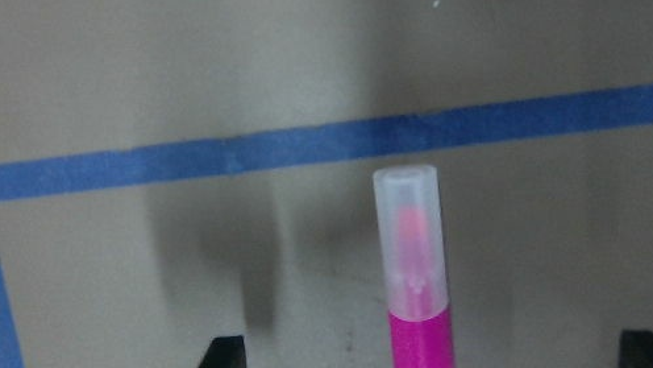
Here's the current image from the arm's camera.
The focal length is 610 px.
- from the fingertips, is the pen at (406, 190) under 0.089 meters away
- yes
